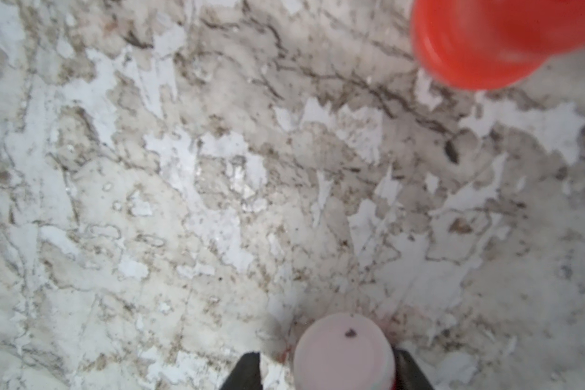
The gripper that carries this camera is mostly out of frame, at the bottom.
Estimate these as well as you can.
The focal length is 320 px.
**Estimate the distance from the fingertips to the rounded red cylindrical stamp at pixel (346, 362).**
roughly 1.9 centimeters

